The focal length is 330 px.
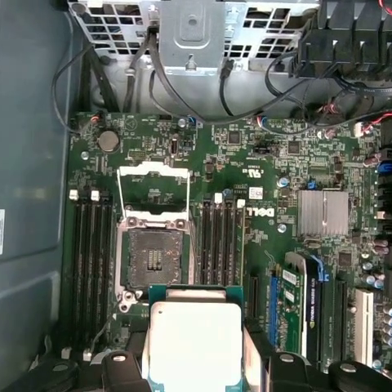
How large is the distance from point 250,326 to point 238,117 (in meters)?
0.21

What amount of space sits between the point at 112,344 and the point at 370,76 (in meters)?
0.33

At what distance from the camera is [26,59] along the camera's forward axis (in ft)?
0.76

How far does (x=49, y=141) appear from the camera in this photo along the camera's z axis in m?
0.28

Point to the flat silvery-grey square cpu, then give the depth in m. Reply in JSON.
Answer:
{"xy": [191, 343], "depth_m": 0.144}

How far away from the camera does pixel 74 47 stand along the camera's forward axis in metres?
0.32

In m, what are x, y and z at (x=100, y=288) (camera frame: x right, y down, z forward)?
(-0.093, 0.090, 0.307)

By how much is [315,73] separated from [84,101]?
223 mm

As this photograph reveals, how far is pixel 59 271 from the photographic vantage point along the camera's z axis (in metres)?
0.30

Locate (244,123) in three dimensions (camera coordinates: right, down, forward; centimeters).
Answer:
(4.6, -7.1, 32.2)

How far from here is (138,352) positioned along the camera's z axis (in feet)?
0.39

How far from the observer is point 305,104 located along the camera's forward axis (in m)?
0.33

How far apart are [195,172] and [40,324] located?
0.20 metres

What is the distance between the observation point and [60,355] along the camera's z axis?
293mm

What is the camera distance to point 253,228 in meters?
0.32

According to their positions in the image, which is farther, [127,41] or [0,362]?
[127,41]

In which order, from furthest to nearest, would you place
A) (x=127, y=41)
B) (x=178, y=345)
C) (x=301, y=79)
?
1. (x=301, y=79)
2. (x=127, y=41)
3. (x=178, y=345)

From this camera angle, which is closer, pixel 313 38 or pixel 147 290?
pixel 313 38
